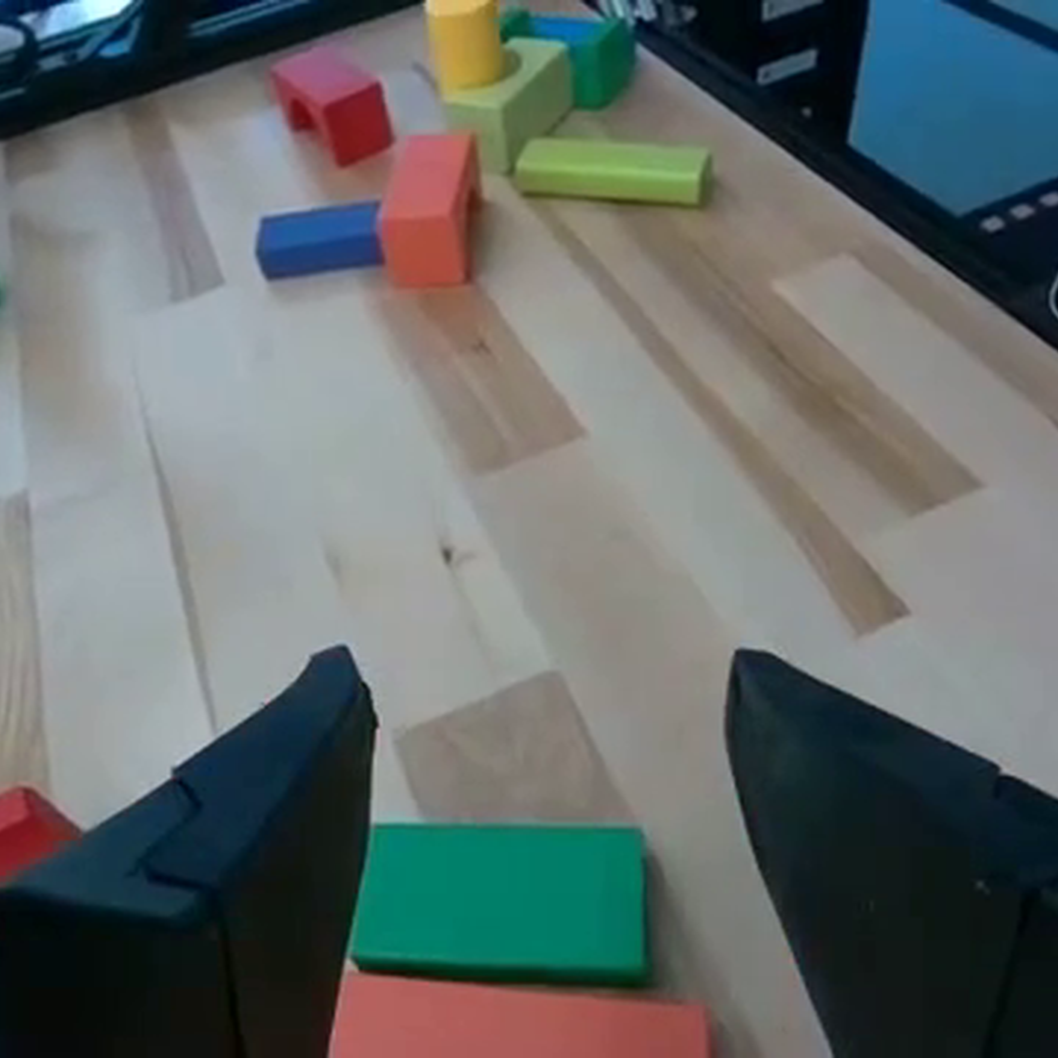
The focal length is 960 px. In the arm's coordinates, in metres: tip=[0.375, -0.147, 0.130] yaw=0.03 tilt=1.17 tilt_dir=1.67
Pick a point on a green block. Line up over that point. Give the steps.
Green block: pixel (501, 900)
Spot straight below the gripper: (610, 1023)
Error right in the picture ≈ -0.019 m
Error up in the picture ≈ 0.026 m
Picture right, in the arm's axes = (cos(yaw), sin(yaw)) = (cos(0.03), sin(0.03)) = (1.000, 0.030)
Picture up, in the arm's axes = (-sin(yaw), cos(yaw)) = (-0.030, 1.000)
Move = error right · picture right + error up · picture up = -0.019 · (1.000, 0.030) + 0.026 · (-0.030, 1.000) = (-0.020, 0.025) m
Target = tip + move = (0.375, -0.147) + (-0.020, 0.025) = (0.355, -0.122) m
Distance to move = √((-0.020)² + 0.025²) = 0.032 m
Already lined up (within 0.02 m)? 0.032 ≥ 0.02, so no
